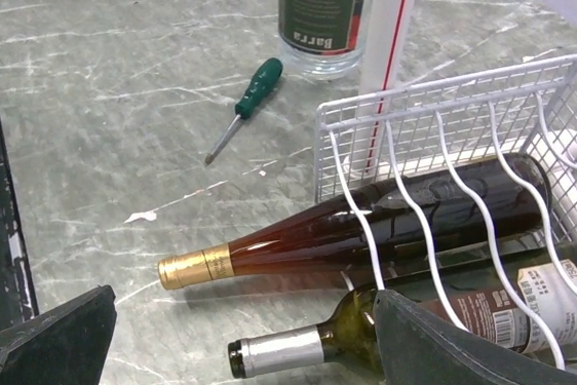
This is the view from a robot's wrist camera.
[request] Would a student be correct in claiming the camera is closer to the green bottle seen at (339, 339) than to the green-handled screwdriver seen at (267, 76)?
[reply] Yes
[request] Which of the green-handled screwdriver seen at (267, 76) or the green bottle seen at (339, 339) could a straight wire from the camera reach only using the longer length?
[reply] The green-handled screwdriver
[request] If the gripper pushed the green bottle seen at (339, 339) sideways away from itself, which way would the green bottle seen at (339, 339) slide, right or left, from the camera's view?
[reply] Right
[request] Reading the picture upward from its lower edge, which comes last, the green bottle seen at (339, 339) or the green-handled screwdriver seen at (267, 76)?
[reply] The green-handled screwdriver
